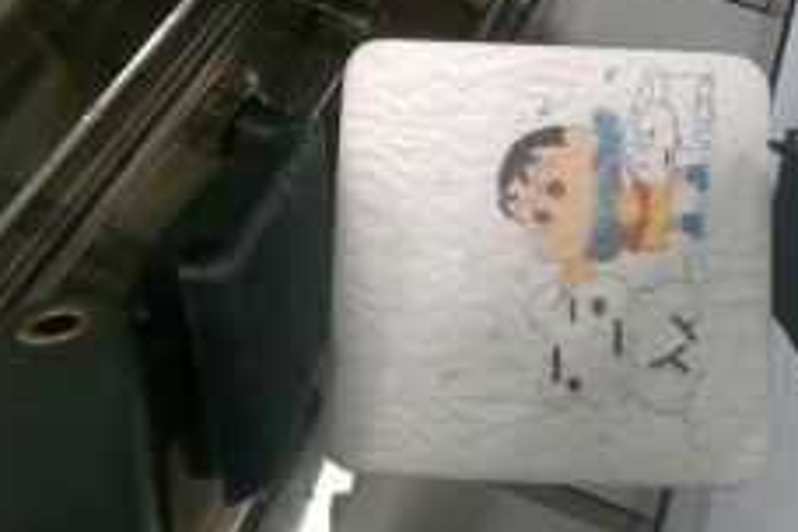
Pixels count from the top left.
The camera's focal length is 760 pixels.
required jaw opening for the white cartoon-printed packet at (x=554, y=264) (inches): 2.1
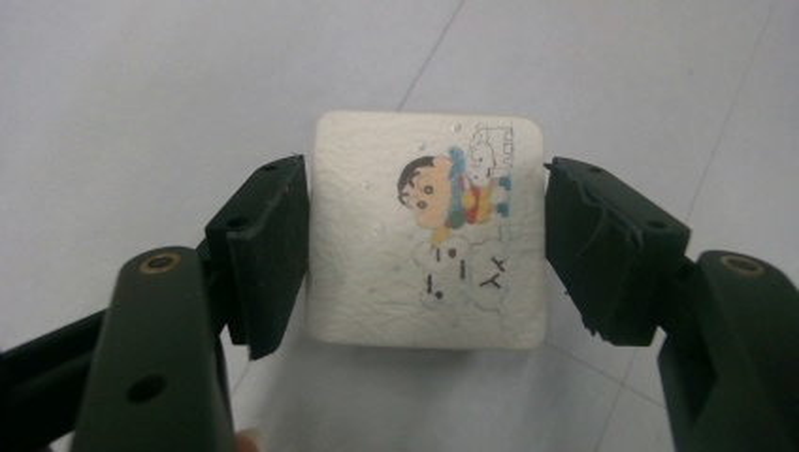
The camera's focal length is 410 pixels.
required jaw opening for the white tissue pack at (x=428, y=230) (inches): 2.1
